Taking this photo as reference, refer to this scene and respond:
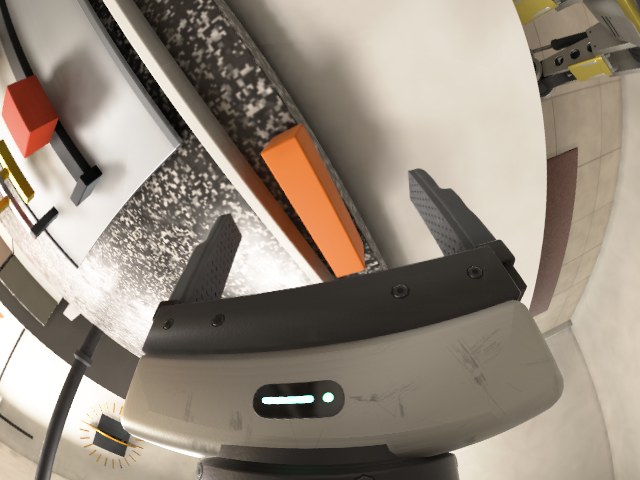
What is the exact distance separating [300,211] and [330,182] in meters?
0.038

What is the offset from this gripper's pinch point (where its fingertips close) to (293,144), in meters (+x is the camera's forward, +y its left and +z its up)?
(0.013, 0.018, 0.044)

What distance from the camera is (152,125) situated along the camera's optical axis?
180 millimetres

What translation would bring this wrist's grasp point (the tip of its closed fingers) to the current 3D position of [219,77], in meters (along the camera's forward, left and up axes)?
(0.015, 0.082, 0.112)

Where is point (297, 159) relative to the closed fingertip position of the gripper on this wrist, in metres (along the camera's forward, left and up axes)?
(0.021, 0.015, 0.035)

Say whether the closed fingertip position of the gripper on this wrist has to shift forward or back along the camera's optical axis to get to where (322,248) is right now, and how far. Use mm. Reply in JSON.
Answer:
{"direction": "forward", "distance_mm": 72}

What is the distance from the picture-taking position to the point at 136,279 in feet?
1.146

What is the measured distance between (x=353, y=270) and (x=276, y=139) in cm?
13.7

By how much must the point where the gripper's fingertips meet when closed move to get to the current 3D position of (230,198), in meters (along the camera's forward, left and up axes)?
(0.091, 0.090, 0.020)

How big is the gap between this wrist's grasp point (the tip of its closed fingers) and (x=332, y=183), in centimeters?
7.3

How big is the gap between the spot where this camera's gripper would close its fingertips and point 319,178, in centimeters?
3.9

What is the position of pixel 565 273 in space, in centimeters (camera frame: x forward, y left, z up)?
(153.5, -227.5, -31.0)

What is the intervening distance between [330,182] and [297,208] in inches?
1.51

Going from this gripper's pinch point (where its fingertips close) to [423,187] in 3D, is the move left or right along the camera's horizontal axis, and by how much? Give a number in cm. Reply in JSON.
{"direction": "right", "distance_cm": 5.3}

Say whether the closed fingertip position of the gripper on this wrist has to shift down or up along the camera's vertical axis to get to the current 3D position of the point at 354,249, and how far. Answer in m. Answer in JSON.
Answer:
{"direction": "down", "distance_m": 0.030}

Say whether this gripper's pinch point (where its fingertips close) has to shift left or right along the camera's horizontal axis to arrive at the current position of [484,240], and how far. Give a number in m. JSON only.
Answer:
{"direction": "right", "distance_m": 0.061}

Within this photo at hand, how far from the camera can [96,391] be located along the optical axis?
2363mm

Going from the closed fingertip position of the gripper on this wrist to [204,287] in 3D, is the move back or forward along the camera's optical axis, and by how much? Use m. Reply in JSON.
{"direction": "back", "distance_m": 0.043}

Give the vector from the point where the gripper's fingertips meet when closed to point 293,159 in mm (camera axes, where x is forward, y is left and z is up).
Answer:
(21, 18, 35)

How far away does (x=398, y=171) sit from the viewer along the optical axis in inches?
9.81
